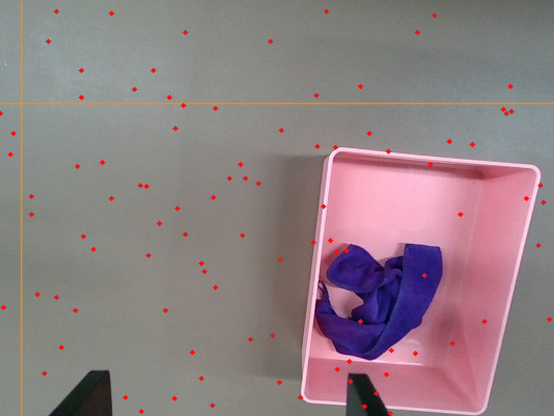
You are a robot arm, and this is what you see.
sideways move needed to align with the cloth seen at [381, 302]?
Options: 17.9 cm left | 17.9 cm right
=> 17.9 cm right
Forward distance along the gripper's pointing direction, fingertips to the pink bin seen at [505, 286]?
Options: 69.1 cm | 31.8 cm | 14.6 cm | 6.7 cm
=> 31.8 cm
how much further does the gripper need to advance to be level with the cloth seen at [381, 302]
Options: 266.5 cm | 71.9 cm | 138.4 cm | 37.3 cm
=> 37.3 cm
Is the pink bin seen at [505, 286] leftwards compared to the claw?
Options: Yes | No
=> No
